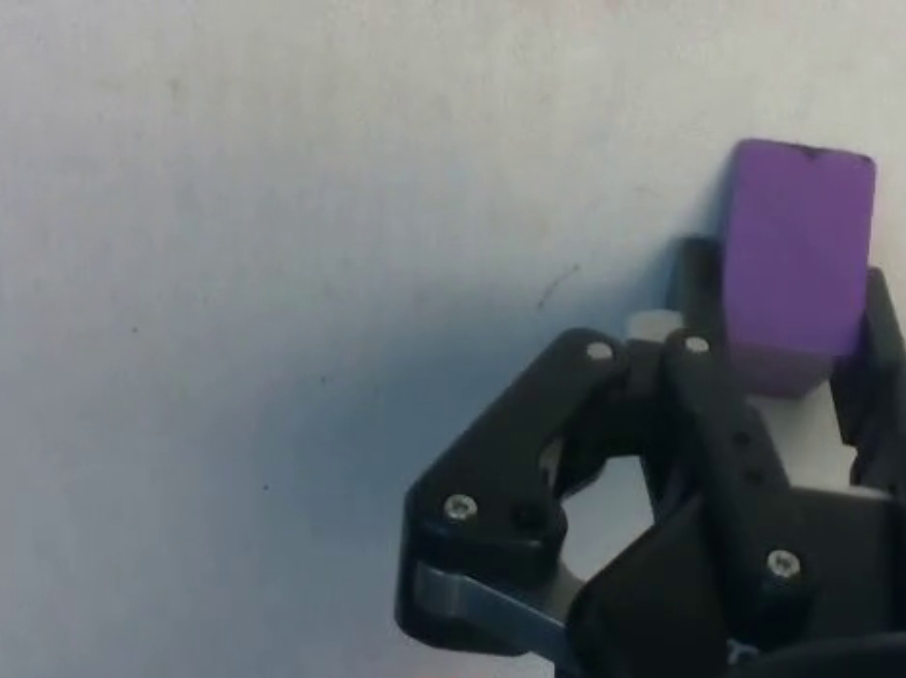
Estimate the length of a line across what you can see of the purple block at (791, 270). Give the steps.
Physical size ≈ 2.9 cm
Edge pixels: (722, 264), (866, 277)
Apparent size = √((866 - 722)² + (277 - 264)²) = 145 px
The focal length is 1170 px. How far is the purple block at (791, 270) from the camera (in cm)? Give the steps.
Depth = focal length × physical size / apparent size = 1170 × 2.9 / 145 = 23.4 cm
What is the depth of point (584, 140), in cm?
23.1
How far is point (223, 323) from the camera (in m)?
0.250
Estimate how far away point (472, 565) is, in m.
0.154
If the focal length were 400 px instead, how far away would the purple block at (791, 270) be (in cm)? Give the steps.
Depth = focal length × physical size / apparent size = 400 × 2.9 / 145 = 8.0 cm
